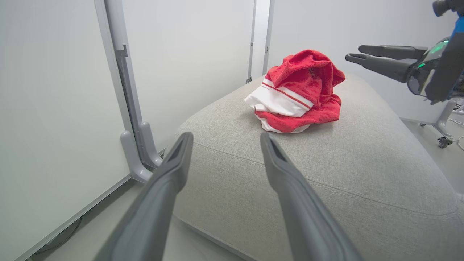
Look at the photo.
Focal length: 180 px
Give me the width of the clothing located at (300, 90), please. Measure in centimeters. 12.8 centimeters or so.
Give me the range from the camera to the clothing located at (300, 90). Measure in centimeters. 32.1 centimeters from the camera.
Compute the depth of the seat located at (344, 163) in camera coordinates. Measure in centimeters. I'd estimate 27.9 centimeters.
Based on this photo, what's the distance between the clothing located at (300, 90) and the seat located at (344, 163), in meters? Estimated: 0.143 meters.
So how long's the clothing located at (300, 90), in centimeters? I'd guess 18.3 centimeters.
